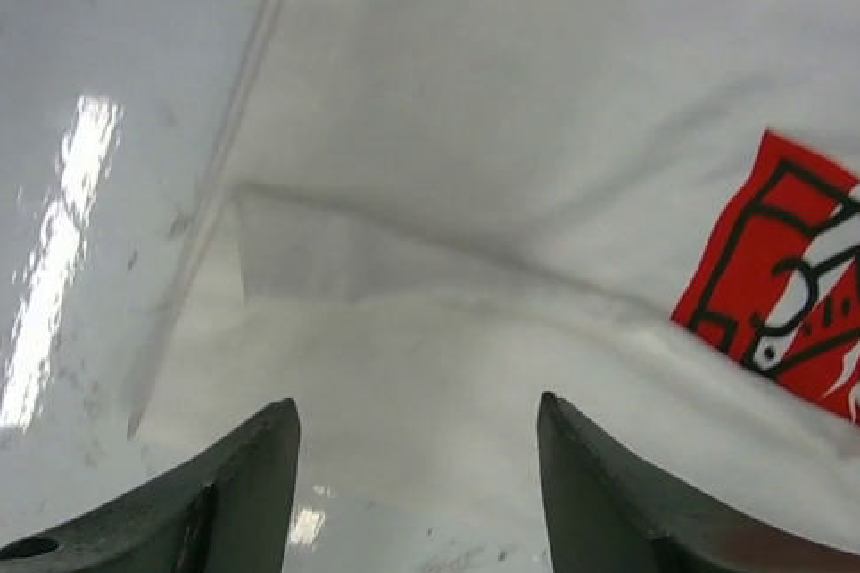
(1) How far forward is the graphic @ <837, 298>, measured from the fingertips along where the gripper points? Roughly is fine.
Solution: 17 cm
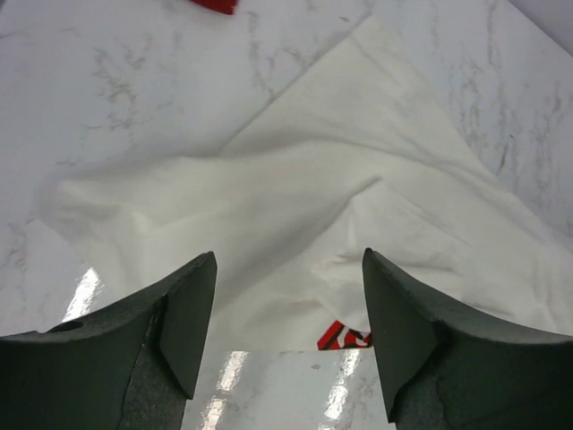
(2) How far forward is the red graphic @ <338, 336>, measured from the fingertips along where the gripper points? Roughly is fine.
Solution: 7 cm
